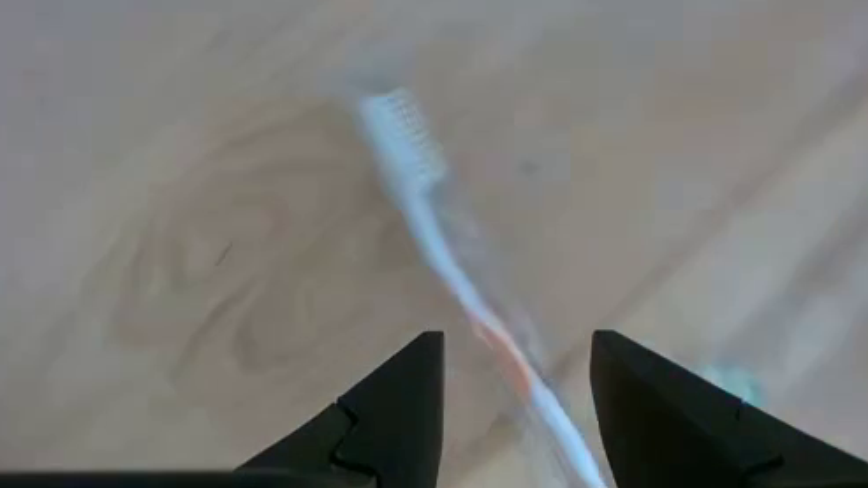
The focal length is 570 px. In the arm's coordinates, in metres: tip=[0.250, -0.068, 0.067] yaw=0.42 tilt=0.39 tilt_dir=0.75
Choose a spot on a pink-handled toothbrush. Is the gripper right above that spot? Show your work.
Pink-handled toothbrush: pixel (442, 245)
Spot straight below the gripper: (410, 263)
Offset right in the image ≈ 0.011 m
Offset up in the image ≈ 0.005 m
Image right, in the arm's axes = (cos(yaw), sin(yaw)) = (cos(0.42), sin(0.42)) = (0.913, 0.408)
Image up, in the arm's axes = (-sin(yaw), cos(yaw)) = (-0.408, 0.913)
Move = offset right × image right + offset up × image up = 0.011 × (0.913, 0.408) + 0.005 × (-0.408, 0.913) = (0.008, 0.009) m
Goal = tip + move = (0.250, -0.068) + (0.008, 0.009) = (0.258, -0.059) m
Distance to move = √(0.008² + 0.009²) = 0.012 m
Lined up (within 0.02 m)? 0.012 < 0.02, so yes
